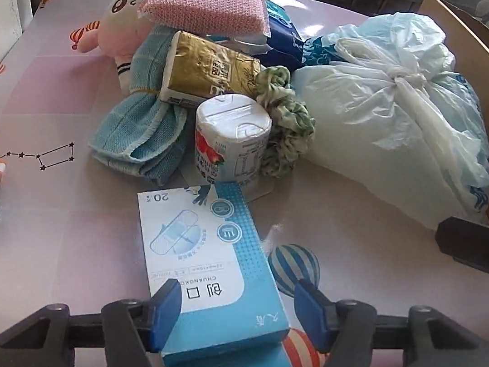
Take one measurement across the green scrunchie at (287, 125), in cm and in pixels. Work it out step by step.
Actual span ≈ 7.9 cm
Edge pixels: (282, 67), (289, 172)
Apparent span = √((289 - 282)² + (172 - 67)²) = 105 px
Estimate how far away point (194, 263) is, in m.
0.170
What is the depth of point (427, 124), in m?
0.226
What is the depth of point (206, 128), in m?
0.209
